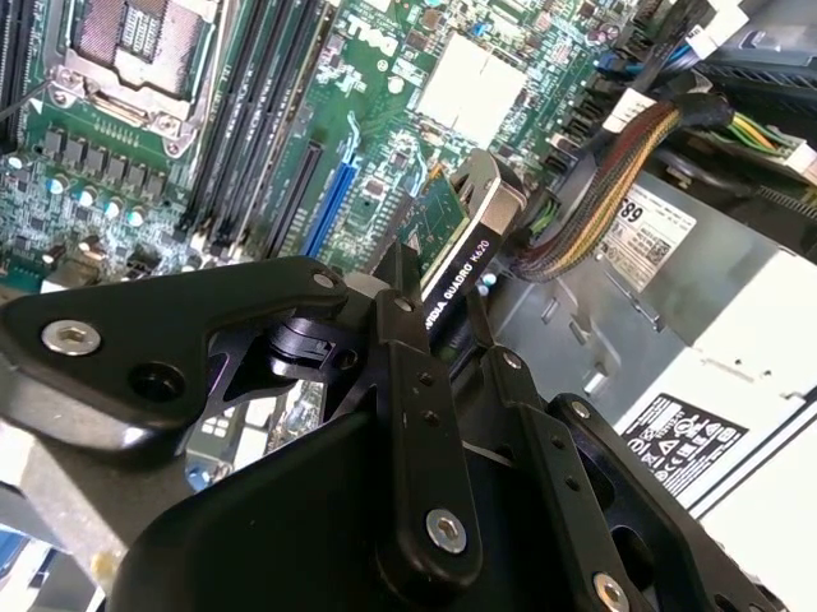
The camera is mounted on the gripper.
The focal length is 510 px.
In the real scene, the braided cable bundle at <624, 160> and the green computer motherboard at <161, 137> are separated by 23.2 centimetres, point to point.
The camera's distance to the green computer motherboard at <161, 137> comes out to 26.6 centimetres.
